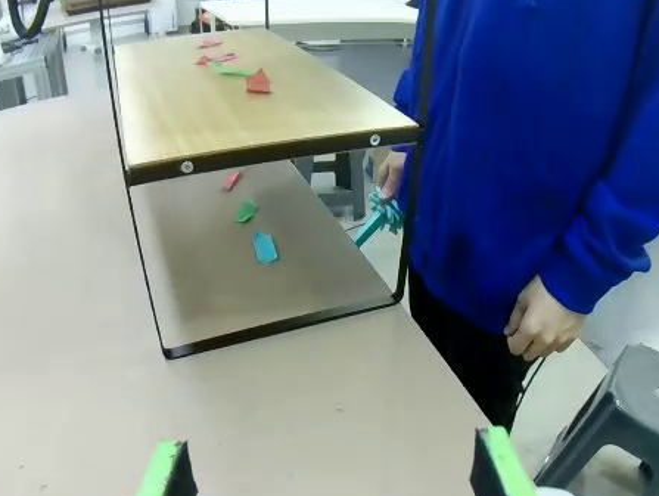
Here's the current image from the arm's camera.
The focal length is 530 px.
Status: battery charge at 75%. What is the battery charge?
The battery charge is 75%.

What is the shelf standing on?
A light beige table

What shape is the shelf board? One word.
Rectangular

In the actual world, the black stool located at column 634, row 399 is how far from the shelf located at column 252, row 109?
Around 37.6 inches

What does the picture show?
A person in a blue top stands beside a table with a small wooden shelf that has scraps of coloured material on and under it.

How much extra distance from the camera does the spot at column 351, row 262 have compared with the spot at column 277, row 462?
Around 7.6 inches

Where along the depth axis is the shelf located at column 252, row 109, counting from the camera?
Around 15.1 inches

